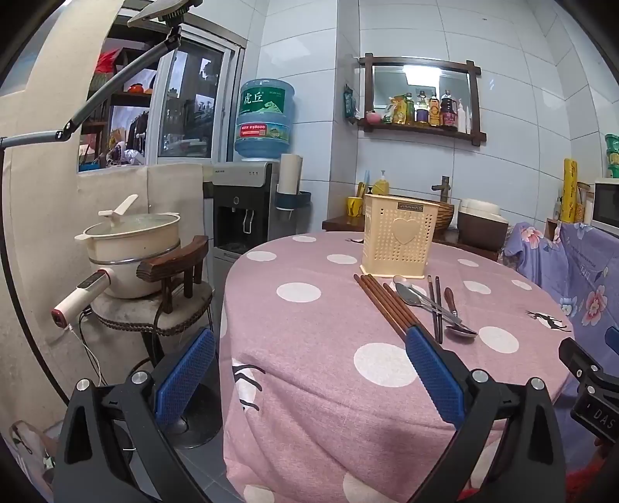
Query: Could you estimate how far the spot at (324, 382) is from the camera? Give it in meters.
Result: 0.197
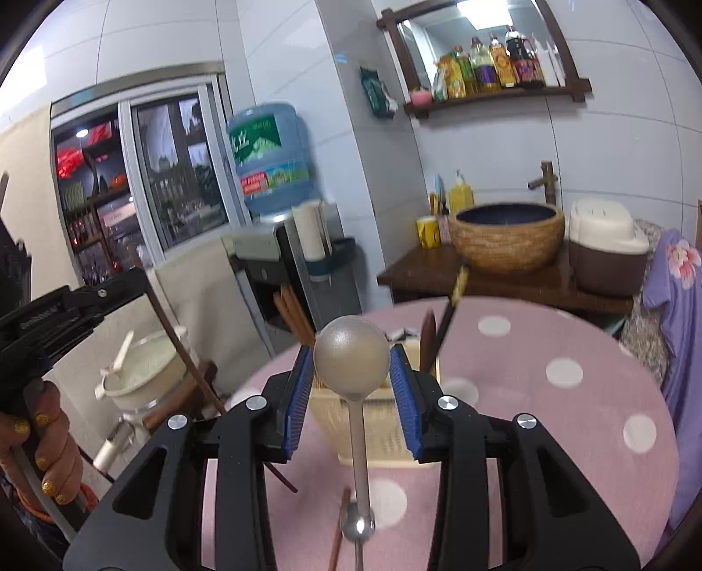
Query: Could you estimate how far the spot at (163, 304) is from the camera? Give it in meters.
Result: 0.813
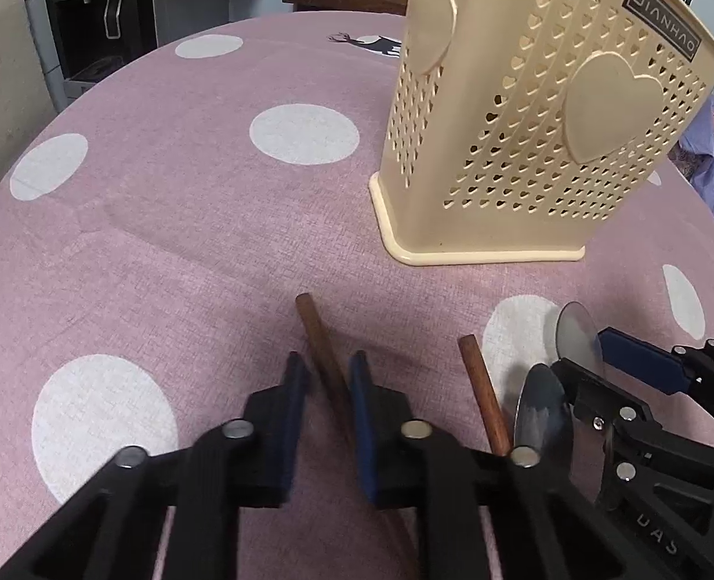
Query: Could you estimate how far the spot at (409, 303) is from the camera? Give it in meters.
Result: 0.154
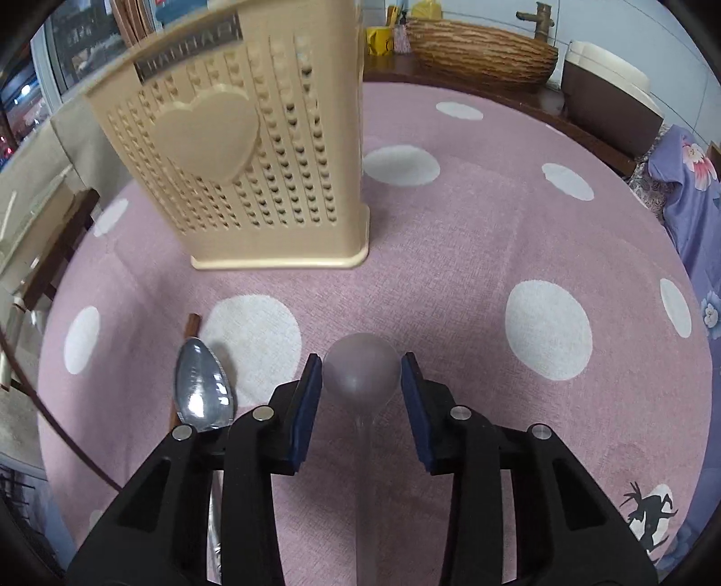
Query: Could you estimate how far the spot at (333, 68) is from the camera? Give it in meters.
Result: 0.073
